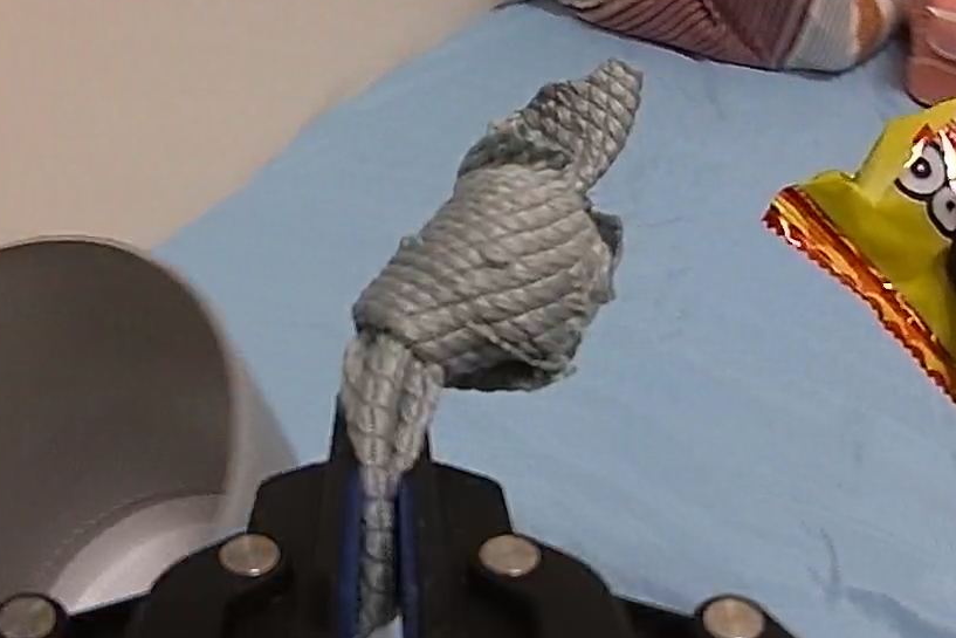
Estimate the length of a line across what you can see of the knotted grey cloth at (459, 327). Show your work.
Real span ≈ 3.3 cm
Edges: (381, 271), (540, 385)
Apparent span = √((540 - 381)² + (385 - 271)²) = 196 px
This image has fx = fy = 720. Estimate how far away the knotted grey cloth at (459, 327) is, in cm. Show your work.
Distance = focal length × real span / apparent span = 720 × 3.3 / 196 = 12.1 cm
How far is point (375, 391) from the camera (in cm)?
10.7
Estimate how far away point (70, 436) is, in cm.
38.0
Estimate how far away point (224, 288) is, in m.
0.68
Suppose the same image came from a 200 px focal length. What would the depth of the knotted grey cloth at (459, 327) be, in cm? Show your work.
Distance = focal length × real span / apparent span = 200 × 3.3 / 196 = 3.4 cm
